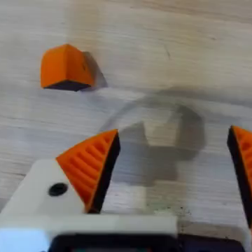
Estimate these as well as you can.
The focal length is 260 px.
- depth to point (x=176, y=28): 27.0 centimeters
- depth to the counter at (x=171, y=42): 27.2 centimeters
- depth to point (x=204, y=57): 26.9 centimeters
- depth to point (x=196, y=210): 28.7 centimeters
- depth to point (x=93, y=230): 11.9 centimeters
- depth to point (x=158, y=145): 28.5 centimeters
